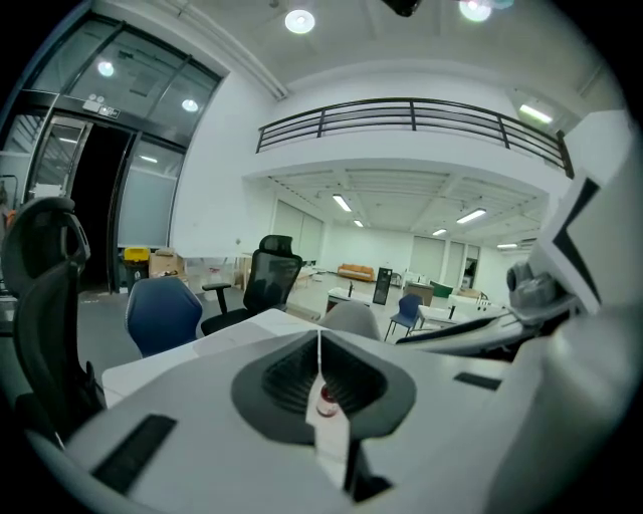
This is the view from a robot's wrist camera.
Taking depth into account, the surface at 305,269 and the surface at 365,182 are 11.7 ft apart.
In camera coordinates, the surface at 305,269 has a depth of 17.9 ft.
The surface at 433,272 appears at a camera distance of 15.7 ft.
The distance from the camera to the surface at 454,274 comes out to 14.7 ft.
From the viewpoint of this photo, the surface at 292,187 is 12.5 ft away.
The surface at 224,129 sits 6.7 ft from the camera.
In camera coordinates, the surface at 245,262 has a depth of 8.9 ft.
